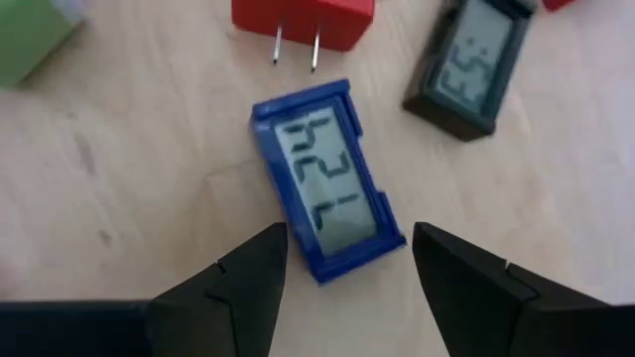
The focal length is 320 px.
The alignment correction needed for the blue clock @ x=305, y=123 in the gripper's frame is 15 mm to the left and 35 mm up.
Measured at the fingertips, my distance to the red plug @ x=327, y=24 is 72 mm.
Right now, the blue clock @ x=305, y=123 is 41 mm from the gripper tips.
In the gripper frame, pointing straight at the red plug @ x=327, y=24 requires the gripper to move up.
